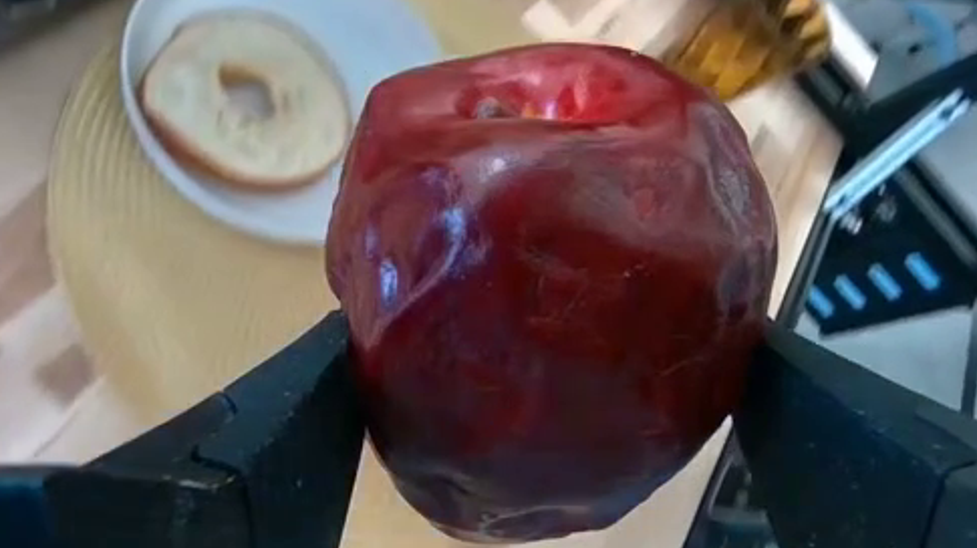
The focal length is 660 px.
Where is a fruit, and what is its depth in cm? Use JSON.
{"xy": [554, 224], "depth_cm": 7.4}
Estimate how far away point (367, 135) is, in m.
0.090
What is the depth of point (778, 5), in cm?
52.2
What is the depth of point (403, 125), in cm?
8.7
